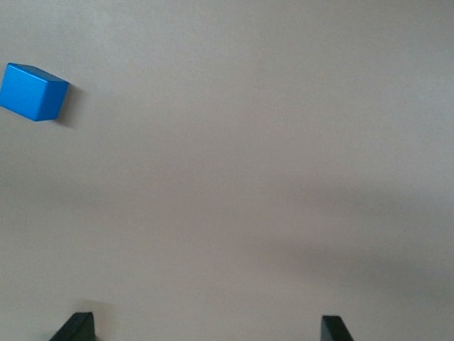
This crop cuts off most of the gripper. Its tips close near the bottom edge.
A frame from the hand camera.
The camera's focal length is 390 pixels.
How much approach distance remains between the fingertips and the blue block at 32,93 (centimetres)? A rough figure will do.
28
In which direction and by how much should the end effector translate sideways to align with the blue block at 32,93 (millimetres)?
left by 216
